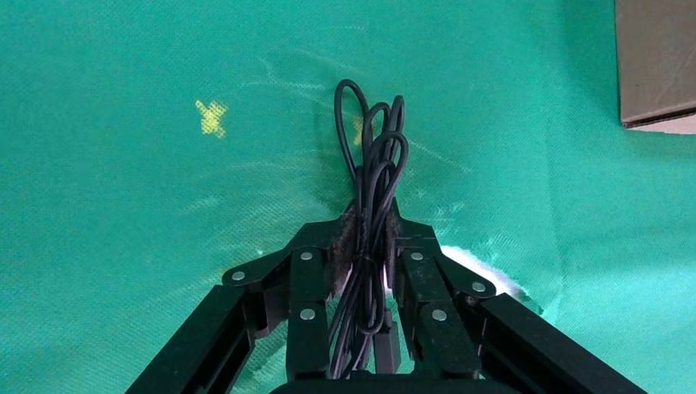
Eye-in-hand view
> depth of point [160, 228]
approx. 15.2cm
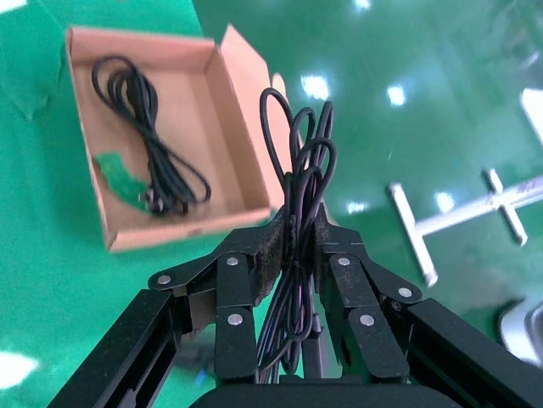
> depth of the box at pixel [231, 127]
approx. 49.0cm
